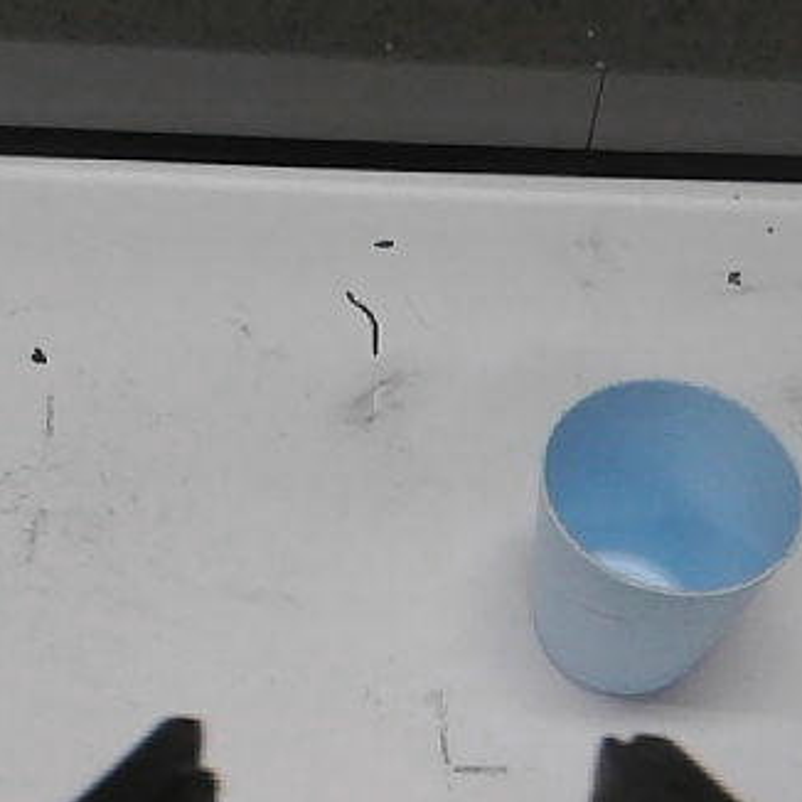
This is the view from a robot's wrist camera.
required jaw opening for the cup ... 7.2 cm
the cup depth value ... 40.1 cm
